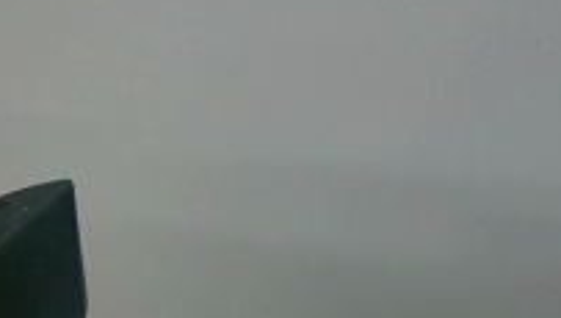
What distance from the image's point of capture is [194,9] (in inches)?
8.80

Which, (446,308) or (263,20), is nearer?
(446,308)

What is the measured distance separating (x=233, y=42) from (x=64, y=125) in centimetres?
6.3

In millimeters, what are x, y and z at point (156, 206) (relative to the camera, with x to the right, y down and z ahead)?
(-36, 14, 176)

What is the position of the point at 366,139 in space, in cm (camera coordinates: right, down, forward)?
(2.5, -0.6, 17.6)

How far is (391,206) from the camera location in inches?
6.36

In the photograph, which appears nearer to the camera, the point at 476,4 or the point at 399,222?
the point at 399,222

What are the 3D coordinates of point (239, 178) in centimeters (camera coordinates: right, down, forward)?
(-1.2, 0.6, 17.6)

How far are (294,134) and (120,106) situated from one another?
0.062 meters

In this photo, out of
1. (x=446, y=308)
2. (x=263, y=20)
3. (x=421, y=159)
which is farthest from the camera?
(x=263, y=20)

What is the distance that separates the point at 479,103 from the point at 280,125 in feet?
0.195

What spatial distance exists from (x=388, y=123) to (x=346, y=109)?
0.014 m

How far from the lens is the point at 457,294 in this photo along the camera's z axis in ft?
0.474

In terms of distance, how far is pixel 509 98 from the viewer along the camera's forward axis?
0.174 meters

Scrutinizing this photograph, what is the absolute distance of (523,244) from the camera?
0.148 meters

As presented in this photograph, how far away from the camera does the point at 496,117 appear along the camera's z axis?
0.561ft

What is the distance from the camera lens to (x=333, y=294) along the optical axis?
0.494 ft

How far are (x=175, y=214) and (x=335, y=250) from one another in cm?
4.8

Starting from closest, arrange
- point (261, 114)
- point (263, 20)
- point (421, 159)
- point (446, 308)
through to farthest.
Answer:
point (446, 308), point (421, 159), point (261, 114), point (263, 20)

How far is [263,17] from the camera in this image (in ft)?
0.700

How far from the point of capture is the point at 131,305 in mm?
160

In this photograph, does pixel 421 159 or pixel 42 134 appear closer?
pixel 421 159

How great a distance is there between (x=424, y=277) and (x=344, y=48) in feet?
0.275
